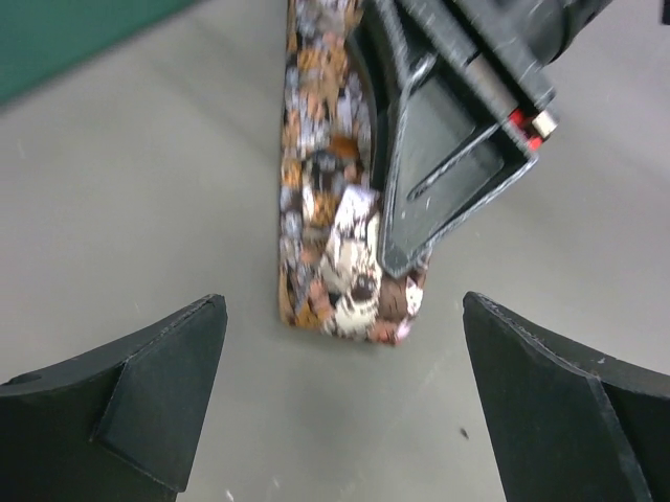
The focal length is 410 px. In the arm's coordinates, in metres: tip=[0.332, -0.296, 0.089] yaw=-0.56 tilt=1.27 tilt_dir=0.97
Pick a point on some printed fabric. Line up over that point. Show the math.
Printed fabric: pixel (336, 292)
Where the gripper would land: (330, 331)
Gap right in the image ≈ 0.000 m
Gap up in the image ≈ 0.013 m
Image right, in the arm's axes = (cos(yaw), sin(yaw)) = (cos(-0.56), sin(-0.56)) = (0.847, -0.531)
Image up, in the arm's axes = (-sin(yaw), cos(yaw)) = (0.531, 0.847)
Move = gap right × image right + gap up × image up = 0.000 × (0.847, -0.531) + 0.013 × (0.531, 0.847) = (0.007, 0.011) m
New position = tip + move = (0.332, -0.296) + (0.007, 0.011) = (0.339, -0.285) m
Length of the move = √(0.007² + 0.011²) = 0.013 m
Already lined up (within 0.02 m)? 0.013 < 0.02, so yes
